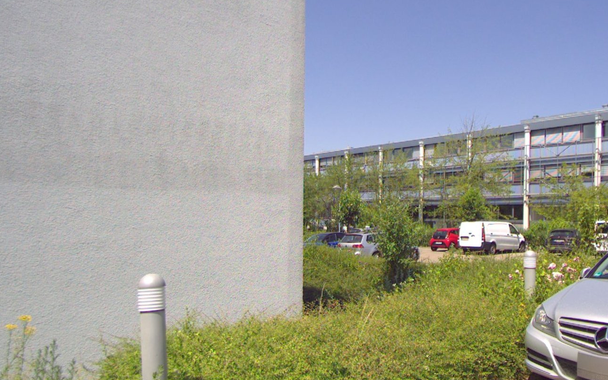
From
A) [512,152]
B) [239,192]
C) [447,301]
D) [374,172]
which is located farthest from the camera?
[374,172]

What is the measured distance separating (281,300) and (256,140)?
8.82 ft

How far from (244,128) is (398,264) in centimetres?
850

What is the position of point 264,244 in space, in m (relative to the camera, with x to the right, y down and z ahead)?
(-0.65, 0.90, 7.98)

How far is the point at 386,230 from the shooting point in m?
13.7

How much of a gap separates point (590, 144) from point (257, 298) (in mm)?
37776

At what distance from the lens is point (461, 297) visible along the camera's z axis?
227 inches

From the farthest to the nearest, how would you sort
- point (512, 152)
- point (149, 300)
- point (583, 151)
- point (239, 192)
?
1. point (512, 152)
2. point (583, 151)
3. point (239, 192)
4. point (149, 300)

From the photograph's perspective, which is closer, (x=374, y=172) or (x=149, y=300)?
(x=149, y=300)

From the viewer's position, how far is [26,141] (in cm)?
616

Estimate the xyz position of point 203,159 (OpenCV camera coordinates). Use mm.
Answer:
(-1544, -451, 7432)

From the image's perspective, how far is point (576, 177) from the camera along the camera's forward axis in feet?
102

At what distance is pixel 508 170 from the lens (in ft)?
138

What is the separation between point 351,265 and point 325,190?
2987cm

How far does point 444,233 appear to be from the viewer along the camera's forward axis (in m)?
29.2

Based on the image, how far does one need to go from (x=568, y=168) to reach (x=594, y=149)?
7520 mm

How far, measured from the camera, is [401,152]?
47.9 metres

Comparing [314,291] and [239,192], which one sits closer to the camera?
[239,192]

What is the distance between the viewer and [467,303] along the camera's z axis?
5.76 meters

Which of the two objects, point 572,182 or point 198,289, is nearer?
point 198,289

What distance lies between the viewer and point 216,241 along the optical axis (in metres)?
7.51

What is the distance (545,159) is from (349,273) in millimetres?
30727

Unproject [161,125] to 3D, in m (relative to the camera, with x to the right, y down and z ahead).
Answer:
(-2.05, -0.88, 7.07)
